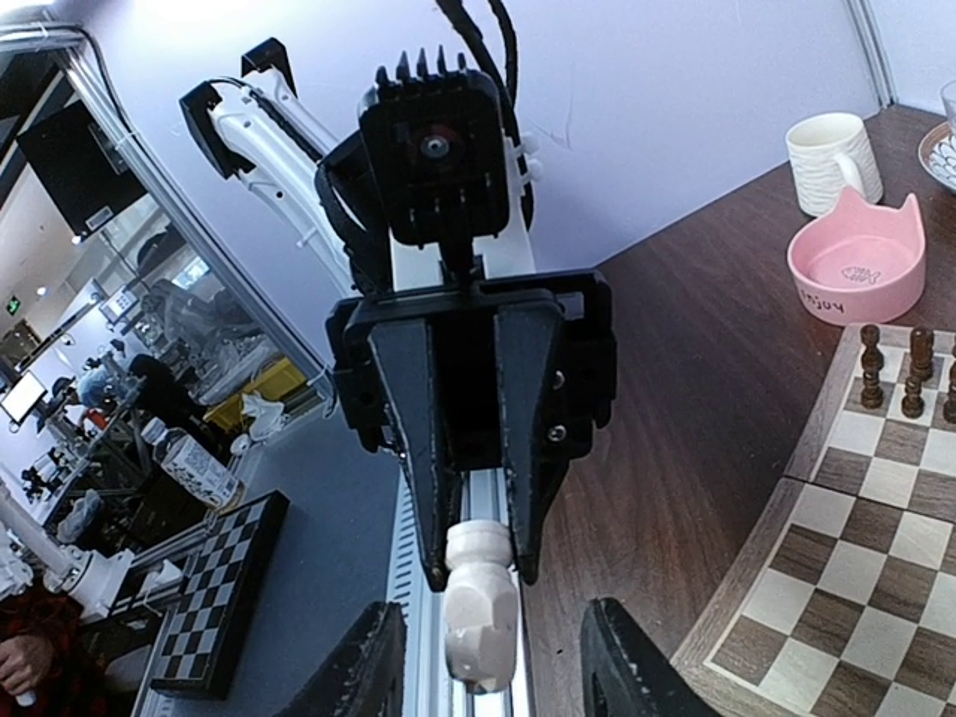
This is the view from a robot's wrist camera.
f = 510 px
Q1. The square wooden chessboard @ x=828, y=620 is the target. How far do I shift sideways and vertically to align, in millimetres? Digits only. Use signs: + is right and up.
A1. (168, -109)

Q2. What advance is still needed to bring the fingertips level with the square wooden chessboard @ x=828, y=620, in millimetres? Digits only.
A2. 57

